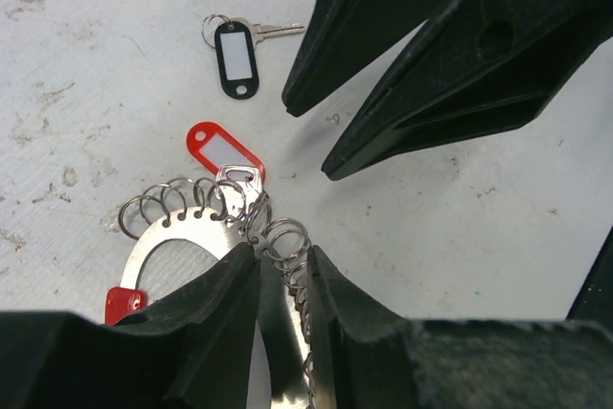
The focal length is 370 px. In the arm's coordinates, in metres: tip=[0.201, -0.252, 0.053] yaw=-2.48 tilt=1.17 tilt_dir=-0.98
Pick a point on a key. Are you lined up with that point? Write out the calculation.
Key: pixel (266, 31)
Spot straight below the gripper: (268, 264)
Error right in the picture ≈ -0.006 m
Error up in the picture ≈ 0.140 m
Picture right, in the arm's axes = (cos(yaw), sin(yaw)) = (cos(-2.48), sin(-2.48)) = (-0.789, -0.614)
Picture up, in the arm's axes = (-sin(yaw), cos(yaw)) = (0.614, -0.789)
Move = error right * picture right + error up * picture up = -0.006 * (-0.789, -0.614) + 0.140 * (0.614, -0.789) = (0.091, -0.107) m
Goal = tip + move = (0.201, -0.252) + (0.091, -0.107) = (0.292, -0.359) m
Distance to move = sqrt(0.091^2 + (-0.107)^2) = 0.140 m
Lined up (within 0.02 m)? 0.140 >= 0.02, so no
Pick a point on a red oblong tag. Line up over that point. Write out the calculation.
Red oblong tag: pixel (215, 148)
Spot straight below the gripper: (268, 264)
Error right in the picture ≈ -0.030 m
Error up in the picture ≈ 0.062 m
Picture right, in the arm's axes = (cos(yaw), sin(yaw)) = (cos(-2.48), sin(-2.48)) = (-0.789, -0.614)
Picture up, in the arm's axes = (-sin(yaw), cos(yaw)) = (0.614, -0.789)
Move = error right * picture right + error up * picture up = -0.030 * (-0.789, -0.614) + 0.062 * (0.614, -0.789) = (0.062, -0.030) m
Goal = tip + move = (0.201, -0.252) + (0.062, -0.030) = (0.263, -0.282) m
Distance to move = sqrt(0.062^2 + (-0.030)^2) = 0.069 m
Lined up before moving (within 0.02 m)? 0.069 >= 0.02, so no
